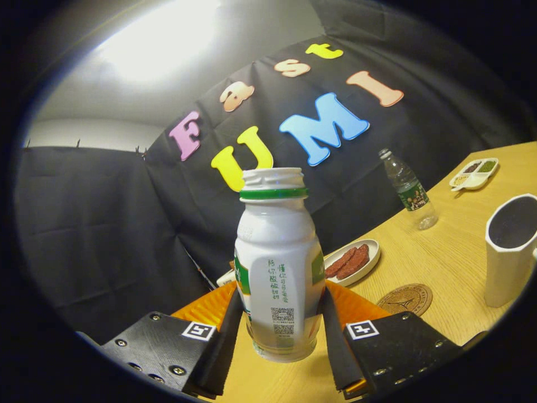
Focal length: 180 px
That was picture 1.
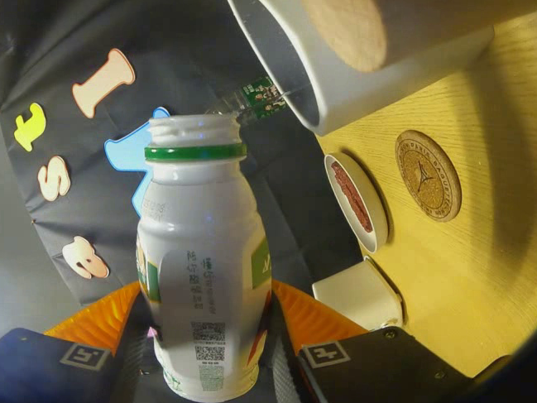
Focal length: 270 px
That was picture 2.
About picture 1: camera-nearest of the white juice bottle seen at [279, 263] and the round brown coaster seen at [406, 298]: the white juice bottle
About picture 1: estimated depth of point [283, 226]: 9.1 centimeters
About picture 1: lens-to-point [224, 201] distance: 81.2 centimeters
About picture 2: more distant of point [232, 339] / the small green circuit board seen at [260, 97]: the small green circuit board seen at [260, 97]
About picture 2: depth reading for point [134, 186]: 72.1 centimeters
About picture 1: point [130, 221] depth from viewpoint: 75.2 centimeters
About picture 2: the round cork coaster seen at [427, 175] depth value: 20.1 centimeters
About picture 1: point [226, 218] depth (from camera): 81.5 centimeters
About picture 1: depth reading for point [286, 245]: 8.9 centimeters
